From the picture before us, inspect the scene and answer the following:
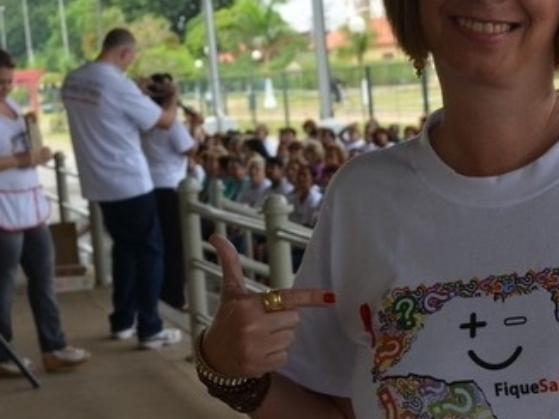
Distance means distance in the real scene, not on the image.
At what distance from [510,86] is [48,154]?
589 centimetres

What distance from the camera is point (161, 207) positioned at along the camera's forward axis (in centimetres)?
950

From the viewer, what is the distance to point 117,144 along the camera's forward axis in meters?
7.68

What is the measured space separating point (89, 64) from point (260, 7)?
166 feet

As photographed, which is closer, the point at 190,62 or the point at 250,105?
the point at 250,105

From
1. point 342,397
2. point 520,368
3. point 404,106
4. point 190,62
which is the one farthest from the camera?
point 190,62

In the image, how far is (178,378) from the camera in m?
7.04

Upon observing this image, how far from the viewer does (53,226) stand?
34.0 ft

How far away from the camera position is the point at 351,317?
61.1 inches

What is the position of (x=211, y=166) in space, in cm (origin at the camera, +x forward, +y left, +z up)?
(1306, 62, 39)

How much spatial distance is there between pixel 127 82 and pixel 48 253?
41.9 inches

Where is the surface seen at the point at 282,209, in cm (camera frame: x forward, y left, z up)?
(527, -1, 0)

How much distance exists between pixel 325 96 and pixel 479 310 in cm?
1915

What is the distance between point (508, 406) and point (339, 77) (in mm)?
27512

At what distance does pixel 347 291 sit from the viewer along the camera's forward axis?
155 centimetres

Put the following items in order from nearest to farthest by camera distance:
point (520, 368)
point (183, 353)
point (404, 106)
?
point (520, 368)
point (183, 353)
point (404, 106)

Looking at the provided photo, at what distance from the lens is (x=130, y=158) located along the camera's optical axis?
303 inches

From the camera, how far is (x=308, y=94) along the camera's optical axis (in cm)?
2633

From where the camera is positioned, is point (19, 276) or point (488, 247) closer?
point (488, 247)

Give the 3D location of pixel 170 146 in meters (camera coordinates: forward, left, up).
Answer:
(9.15, 0.69, 0.40)

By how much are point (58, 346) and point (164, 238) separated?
2331 mm

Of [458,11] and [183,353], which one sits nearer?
[458,11]

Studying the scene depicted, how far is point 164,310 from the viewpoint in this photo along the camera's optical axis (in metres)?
9.09
